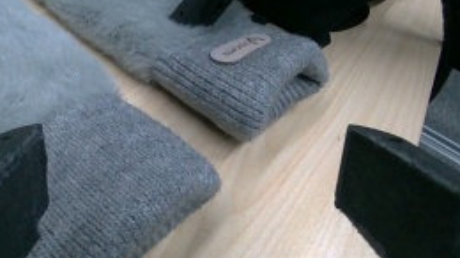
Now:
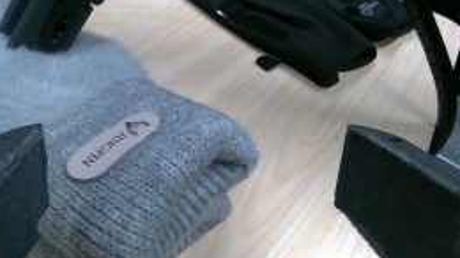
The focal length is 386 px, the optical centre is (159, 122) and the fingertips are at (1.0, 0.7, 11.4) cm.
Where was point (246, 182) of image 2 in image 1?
[235, 154]
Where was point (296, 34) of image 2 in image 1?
out of view
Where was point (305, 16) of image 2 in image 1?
out of view
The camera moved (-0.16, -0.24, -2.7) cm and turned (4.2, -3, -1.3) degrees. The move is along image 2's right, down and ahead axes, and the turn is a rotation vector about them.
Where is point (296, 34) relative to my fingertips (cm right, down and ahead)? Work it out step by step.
Match in image 1: out of view, so can't triangulate
Estimated depth ≈ 31.3 cm
Right of the camera = (x − centre x) × depth ÷ focal length = (296 − 159) × 31.3 ÷ 386 = 11.1 cm
Down from the camera = (y − centre y) × depth ÷ focal length = (34 − 122) × 31.3 ÷ 386 = -7.1 cm
Offset = (right, down, depth) − fingertips = (11.1, -7.1, 31.3) − (1.0, 0.7, 11.4) = (10.1, -7.8, 19.9) cm
Would closing now pinch that exact spot? no
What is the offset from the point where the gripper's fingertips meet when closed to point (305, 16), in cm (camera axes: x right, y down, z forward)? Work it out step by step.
Match in image 1: out of view, so can't triangulate
Estimated depth ≈ 33.3 cm
Right of the camera = (x − centre x) × depth ÷ focal length = (305 − 159) × 33.3 ÷ 386 = 12.6 cm
Down from the camera = (y − centre y) × depth ÷ focal length = (16 − 122) × 33.3 ÷ 386 = -9.1 cm
Offset = (right, down, depth) − fingertips = (12.6, -9.1, 33.3) − (1.0, 0.7, 11.4) = (11.6, -9.8, 21.9) cm
Would closing now pinch that exact spot? no
